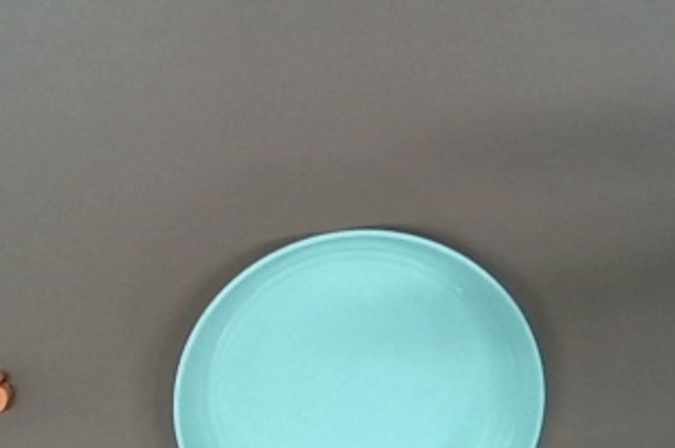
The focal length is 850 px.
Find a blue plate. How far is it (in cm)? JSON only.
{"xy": [363, 383], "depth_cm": 47.2}
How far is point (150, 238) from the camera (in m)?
0.451
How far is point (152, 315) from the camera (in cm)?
46.2
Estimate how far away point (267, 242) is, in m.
0.453
